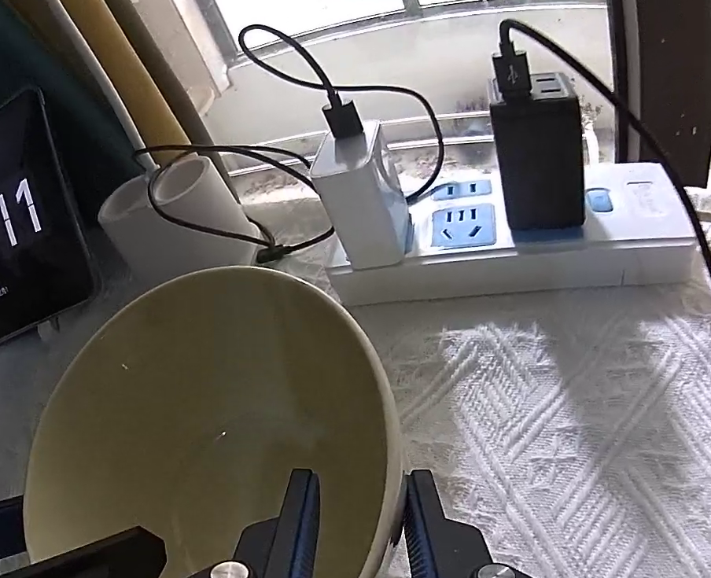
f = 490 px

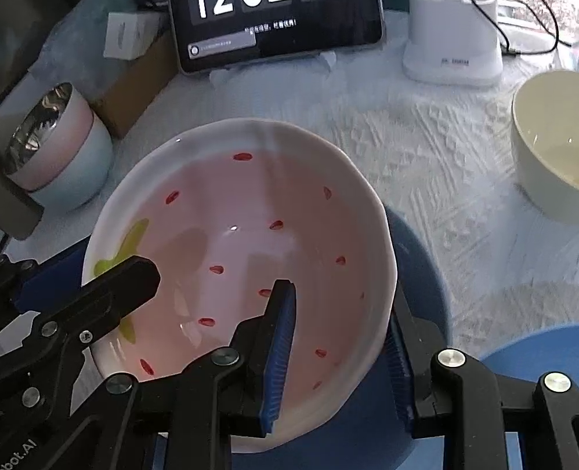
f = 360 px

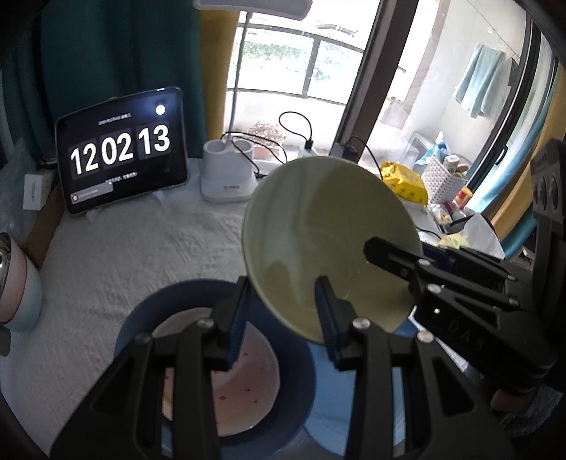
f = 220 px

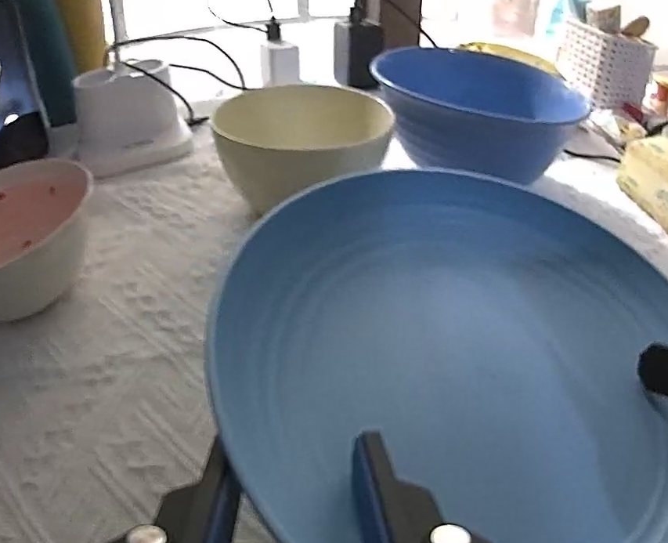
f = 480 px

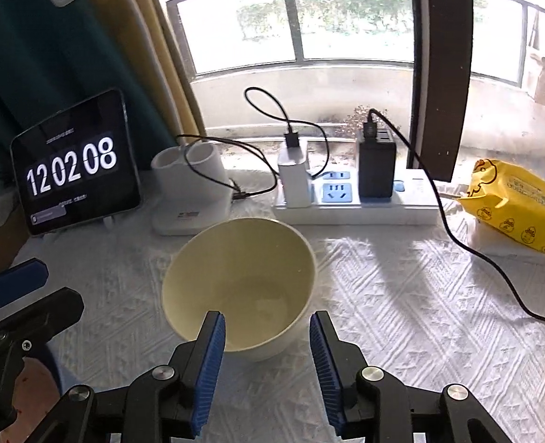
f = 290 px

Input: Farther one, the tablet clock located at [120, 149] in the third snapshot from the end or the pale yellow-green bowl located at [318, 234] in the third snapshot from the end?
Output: The tablet clock is the farther one.
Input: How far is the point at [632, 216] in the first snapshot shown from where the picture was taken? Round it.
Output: 20 cm or so.
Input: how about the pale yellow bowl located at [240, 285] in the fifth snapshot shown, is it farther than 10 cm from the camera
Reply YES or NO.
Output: YES.
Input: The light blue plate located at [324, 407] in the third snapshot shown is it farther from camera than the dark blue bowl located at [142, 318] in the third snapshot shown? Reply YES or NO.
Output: YES.
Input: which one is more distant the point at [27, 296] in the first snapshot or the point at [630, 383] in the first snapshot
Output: That's the point at [27, 296] in the first snapshot.
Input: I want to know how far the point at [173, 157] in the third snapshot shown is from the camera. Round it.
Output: The camera is 32 cm from the point at [173, 157] in the third snapshot shown.
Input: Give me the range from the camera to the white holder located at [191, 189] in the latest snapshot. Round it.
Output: It's about 34 cm away.
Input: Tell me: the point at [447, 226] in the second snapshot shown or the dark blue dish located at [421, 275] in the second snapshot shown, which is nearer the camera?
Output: The dark blue dish located at [421, 275] in the second snapshot shown, it seems.
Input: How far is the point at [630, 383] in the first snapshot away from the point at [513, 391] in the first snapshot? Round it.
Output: ~5 cm
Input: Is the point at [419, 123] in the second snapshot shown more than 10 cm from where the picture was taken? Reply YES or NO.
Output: YES.
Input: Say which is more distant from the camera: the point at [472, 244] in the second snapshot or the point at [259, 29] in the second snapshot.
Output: The point at [259, 29] in the second snapshot is the farther one.
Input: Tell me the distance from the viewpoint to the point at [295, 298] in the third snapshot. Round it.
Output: Somewhere near 15 cm.
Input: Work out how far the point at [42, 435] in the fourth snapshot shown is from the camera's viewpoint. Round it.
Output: The depth is 18 cm.
